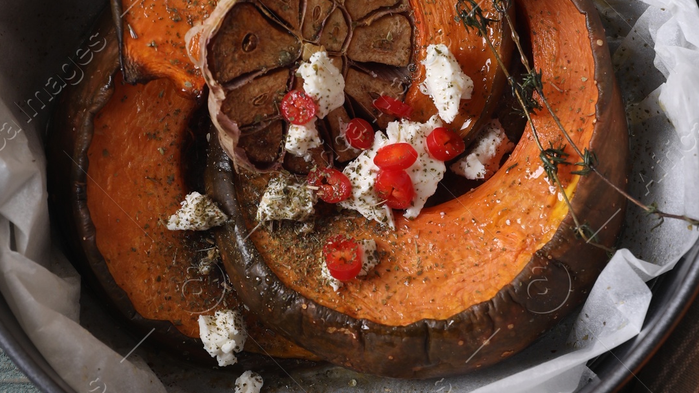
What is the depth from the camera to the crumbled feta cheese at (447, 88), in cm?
73.1
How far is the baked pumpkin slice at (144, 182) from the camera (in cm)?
73.9
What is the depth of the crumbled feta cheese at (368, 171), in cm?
73.5
